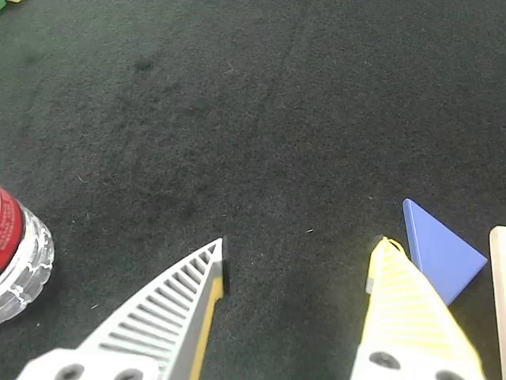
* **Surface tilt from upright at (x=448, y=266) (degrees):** 89 degrees
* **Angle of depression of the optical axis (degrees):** 57 degrees
